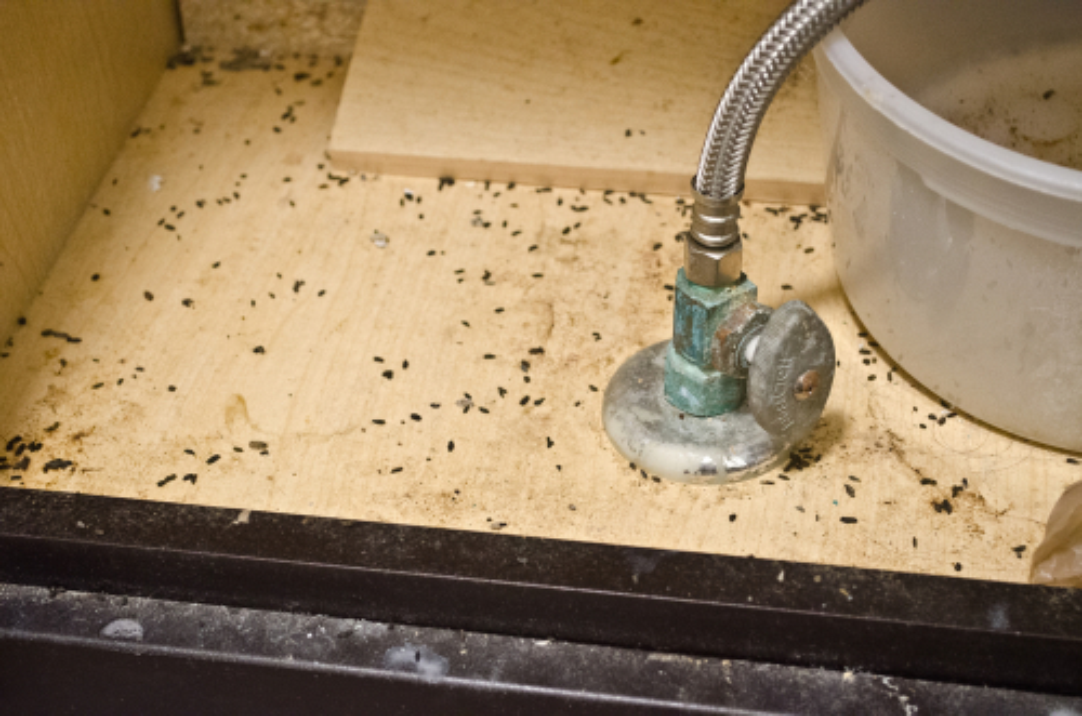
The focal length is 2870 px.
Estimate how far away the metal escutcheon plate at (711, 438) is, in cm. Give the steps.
Endpoints: (621, 365), (757, 476)
Actual span ≈ 5.3 cm
Span in pixels = √((757 - 621)² + (476 - 365)²) = 176 px
Depth = focal length · actual span / span in pixels = 2870 · 5.3 / 176 = 86.4 cm
